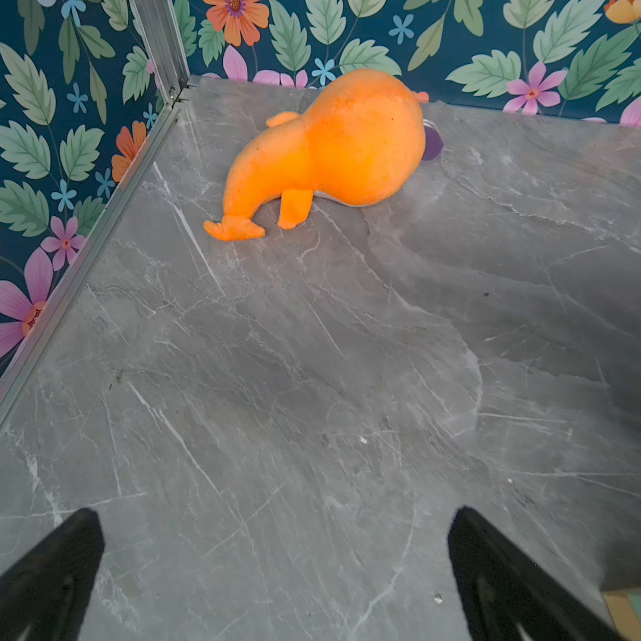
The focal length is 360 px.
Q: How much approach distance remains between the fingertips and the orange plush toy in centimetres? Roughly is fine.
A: 29 centimeters
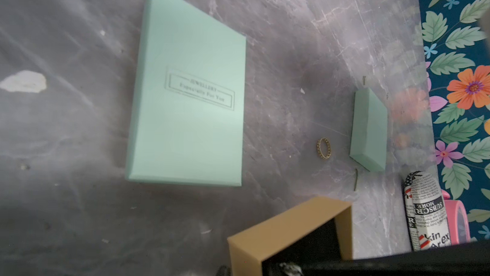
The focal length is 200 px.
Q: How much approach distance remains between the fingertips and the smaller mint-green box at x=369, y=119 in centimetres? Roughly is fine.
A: 16 centimeters
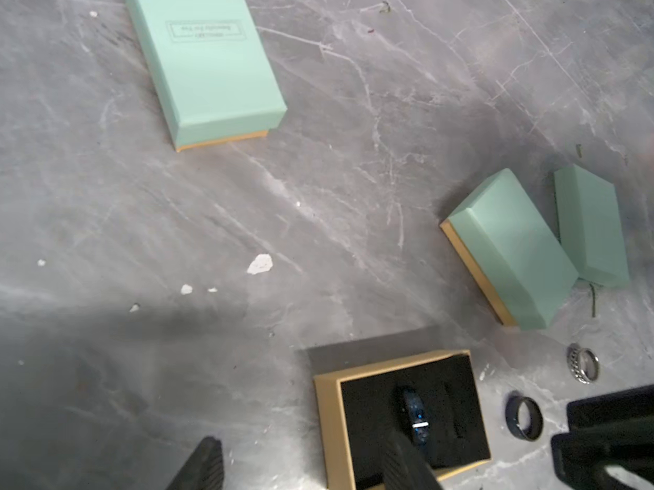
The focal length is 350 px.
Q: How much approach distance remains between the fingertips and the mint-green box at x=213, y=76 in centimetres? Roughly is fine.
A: 11 centimeters
